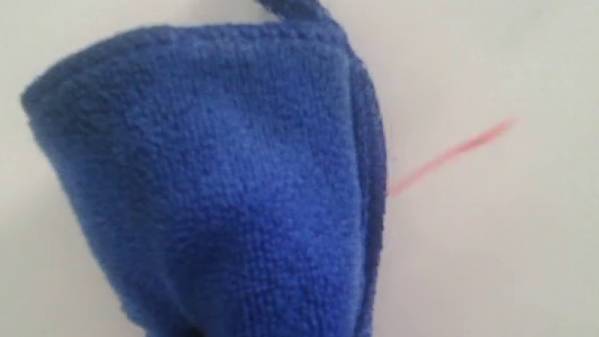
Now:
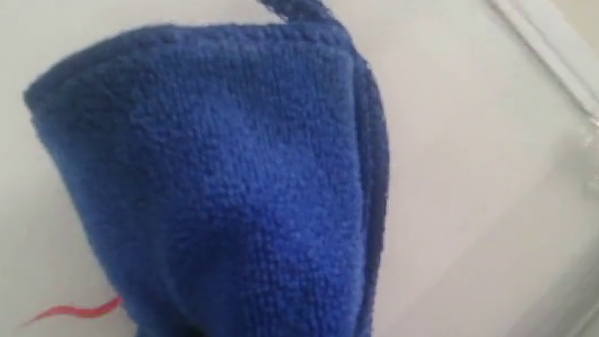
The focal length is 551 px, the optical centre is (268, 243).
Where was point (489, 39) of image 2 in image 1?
out of view
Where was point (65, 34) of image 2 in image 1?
out of view
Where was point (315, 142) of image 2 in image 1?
moved
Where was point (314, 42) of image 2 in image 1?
moved
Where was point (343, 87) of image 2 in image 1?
moved
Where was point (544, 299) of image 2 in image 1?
out of view
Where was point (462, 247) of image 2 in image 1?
out of view
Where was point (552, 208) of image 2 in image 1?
out of view
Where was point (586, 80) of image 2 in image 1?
out of view
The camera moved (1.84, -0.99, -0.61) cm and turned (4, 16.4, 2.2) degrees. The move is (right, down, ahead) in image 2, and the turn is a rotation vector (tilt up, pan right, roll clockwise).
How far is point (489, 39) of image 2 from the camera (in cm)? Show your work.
Match in image 1: out of view, so can't triangulate
Depth by eye ~ 17.0 cm
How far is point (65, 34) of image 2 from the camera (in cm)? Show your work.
Match in image 1: out of view, so can't triangulate
Depth by eye ~ 15.2 cm
